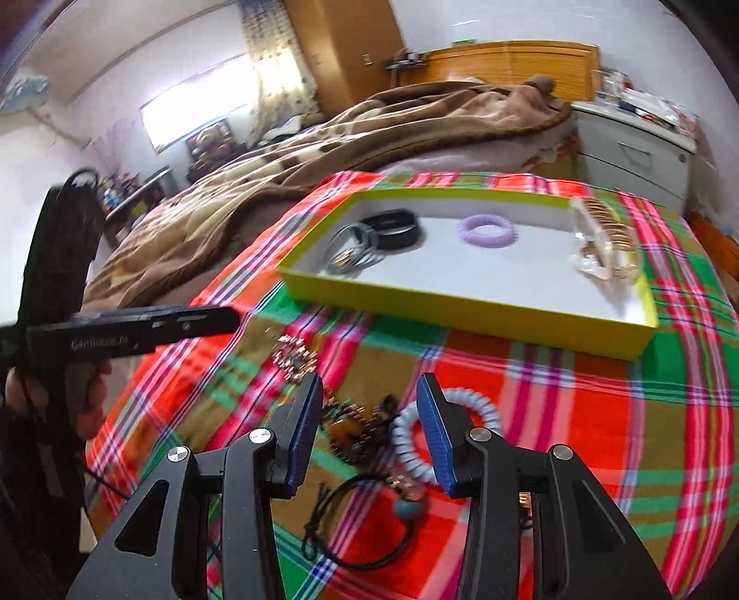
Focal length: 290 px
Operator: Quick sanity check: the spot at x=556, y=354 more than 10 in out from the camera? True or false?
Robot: false
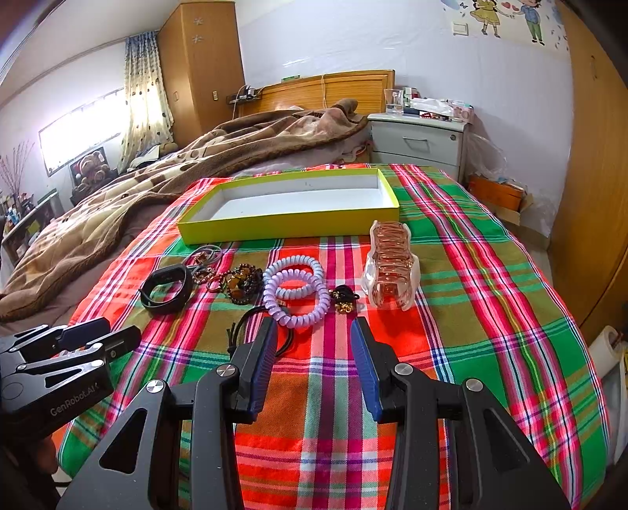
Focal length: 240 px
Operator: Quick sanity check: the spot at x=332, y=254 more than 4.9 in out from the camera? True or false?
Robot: true
